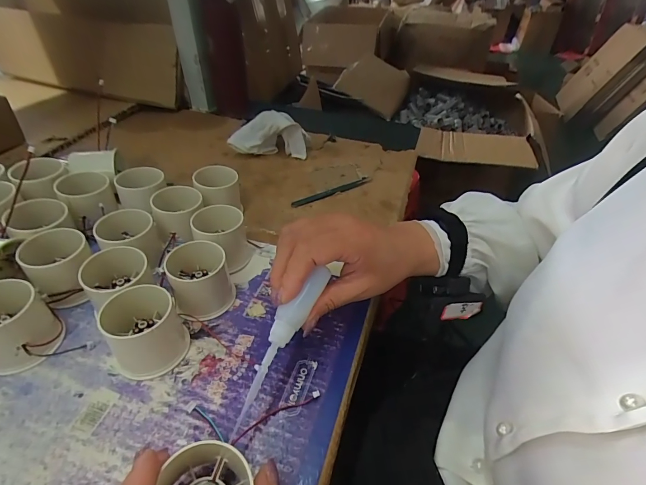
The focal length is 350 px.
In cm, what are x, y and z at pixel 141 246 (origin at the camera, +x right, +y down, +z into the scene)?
(-17.0, 0.4, 32.8)

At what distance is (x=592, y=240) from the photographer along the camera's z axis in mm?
223

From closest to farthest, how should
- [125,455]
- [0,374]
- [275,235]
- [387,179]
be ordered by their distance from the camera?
[125,455]
[0,374]
[275,235]
[387,179]

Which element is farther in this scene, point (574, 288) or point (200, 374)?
point (200, 374)

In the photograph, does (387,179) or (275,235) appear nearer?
(275,235)

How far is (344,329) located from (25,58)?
2.702ft

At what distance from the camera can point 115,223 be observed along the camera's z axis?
35.6 centimetres

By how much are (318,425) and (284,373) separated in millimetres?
48

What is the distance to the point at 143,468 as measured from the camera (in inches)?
6.66

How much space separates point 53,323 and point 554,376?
36.3 centimetres

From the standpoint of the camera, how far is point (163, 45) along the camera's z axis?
60.1 cm

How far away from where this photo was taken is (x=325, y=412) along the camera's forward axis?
260mm

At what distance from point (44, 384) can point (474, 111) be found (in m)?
1.841

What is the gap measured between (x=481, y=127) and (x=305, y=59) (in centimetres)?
116.4

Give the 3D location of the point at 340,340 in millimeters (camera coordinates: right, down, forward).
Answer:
(15, 86, 307)

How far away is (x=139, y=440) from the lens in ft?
0.788

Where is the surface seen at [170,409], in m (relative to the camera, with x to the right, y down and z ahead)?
(-0.111, 0.122, 0.256)

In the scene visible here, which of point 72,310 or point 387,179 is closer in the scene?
point 72,310

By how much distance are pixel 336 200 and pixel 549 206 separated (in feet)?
0.786

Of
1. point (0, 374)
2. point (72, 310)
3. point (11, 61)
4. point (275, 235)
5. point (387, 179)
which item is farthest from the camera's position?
point (11, 61)

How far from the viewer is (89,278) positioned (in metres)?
0.312

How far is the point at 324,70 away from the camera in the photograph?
2.270 m

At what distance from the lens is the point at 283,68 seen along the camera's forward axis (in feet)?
3.554
